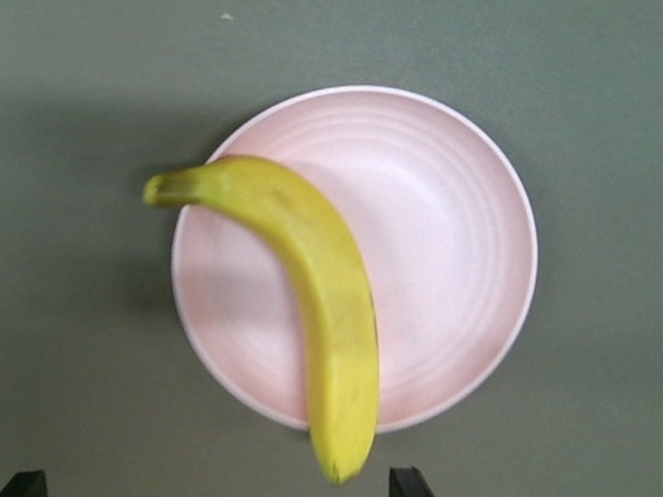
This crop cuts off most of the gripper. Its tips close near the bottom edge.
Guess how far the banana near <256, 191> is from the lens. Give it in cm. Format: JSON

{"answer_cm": 28.7}

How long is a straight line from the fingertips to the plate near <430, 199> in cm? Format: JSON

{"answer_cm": 21.0}

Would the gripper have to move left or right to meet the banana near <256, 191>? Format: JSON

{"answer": "right"}

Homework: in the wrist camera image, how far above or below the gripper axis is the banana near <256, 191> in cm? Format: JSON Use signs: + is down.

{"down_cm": -8.3}

